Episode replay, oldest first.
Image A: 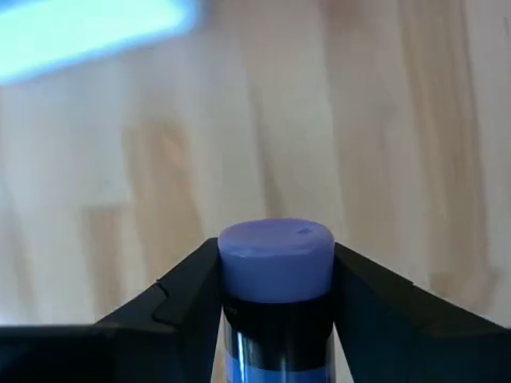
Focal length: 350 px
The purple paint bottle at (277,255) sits 3.3in from the camera.
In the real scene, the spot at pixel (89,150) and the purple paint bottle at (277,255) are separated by 7.4in, point to point.
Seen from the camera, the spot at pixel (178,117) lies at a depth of 8.5in.
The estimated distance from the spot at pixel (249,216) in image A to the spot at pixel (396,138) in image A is 3.8in.
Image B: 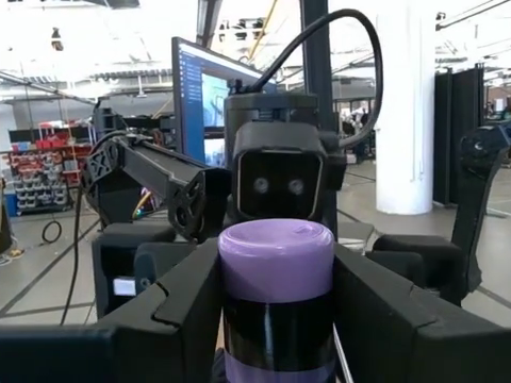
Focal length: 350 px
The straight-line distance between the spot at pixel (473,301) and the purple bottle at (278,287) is 110.2in.
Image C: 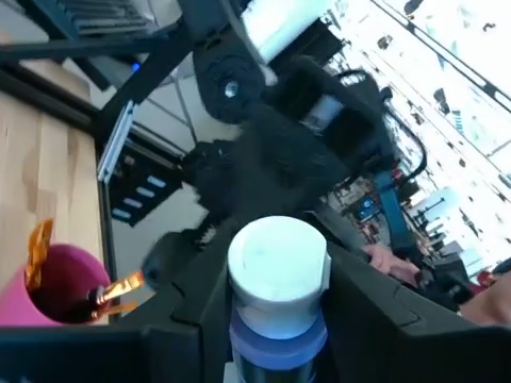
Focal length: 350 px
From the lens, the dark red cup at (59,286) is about 12.1in away.
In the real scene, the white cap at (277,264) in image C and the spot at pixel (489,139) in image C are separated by 175.9in, point to point.
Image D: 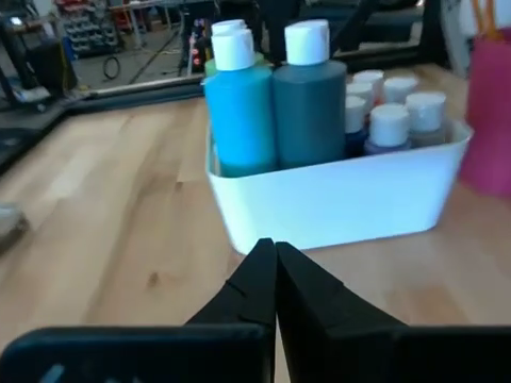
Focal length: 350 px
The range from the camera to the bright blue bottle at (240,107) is 9.2in.
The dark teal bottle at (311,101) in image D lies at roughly 8.8in from the camera.
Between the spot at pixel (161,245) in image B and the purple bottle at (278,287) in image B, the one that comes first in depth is the purple bottle at (278,287) in image B.
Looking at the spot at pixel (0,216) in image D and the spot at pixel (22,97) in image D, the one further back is the spot at pixel (22,97) in image D.
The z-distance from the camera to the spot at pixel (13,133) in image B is 191.2in.
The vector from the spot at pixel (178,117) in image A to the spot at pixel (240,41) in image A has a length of 2.3in.
